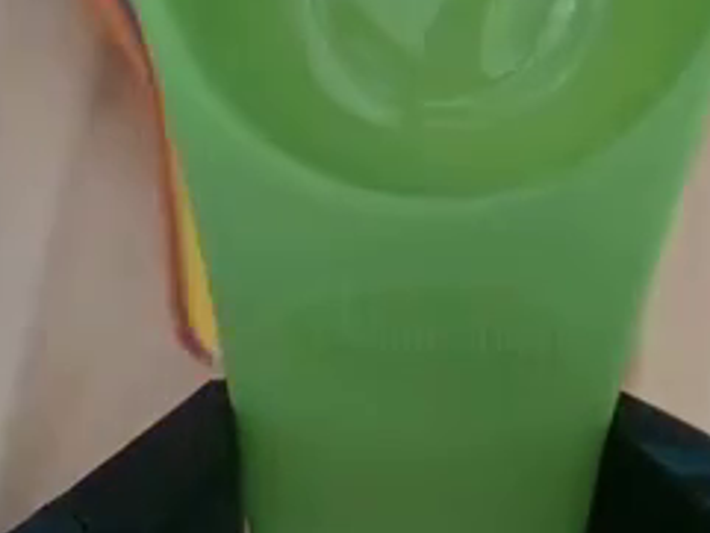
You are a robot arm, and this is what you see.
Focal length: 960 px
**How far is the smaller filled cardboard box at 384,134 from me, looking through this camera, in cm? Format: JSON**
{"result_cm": null}

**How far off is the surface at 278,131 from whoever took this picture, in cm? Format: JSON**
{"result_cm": 9}

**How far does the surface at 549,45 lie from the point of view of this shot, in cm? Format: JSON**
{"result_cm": 10}

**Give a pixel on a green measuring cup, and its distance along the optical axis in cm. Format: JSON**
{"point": [440, 66], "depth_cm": 10}

